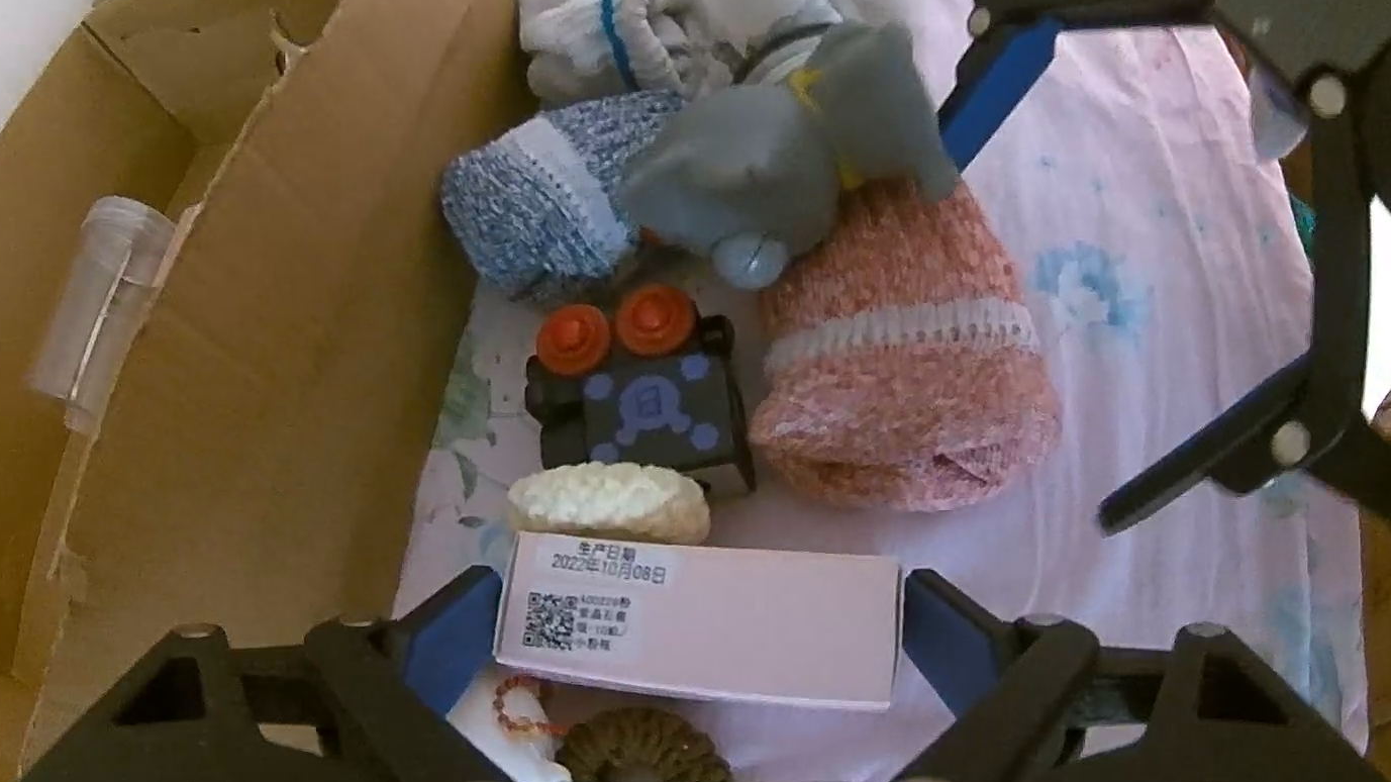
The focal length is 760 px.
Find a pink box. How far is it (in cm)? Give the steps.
Pixel: (701, 622)
Edges: (694, 700), (705, 546)
Apparent size = √((705 − 694)² + (700 − 546)²) = 154 px
Real size ≈ 3.0 cm
Distance from the camera = focal length × real size / apparent size = 760 × 3.0 / 154 = 14.8 cm
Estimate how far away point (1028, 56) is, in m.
0.158
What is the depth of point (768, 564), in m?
0.142
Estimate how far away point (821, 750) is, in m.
0.154
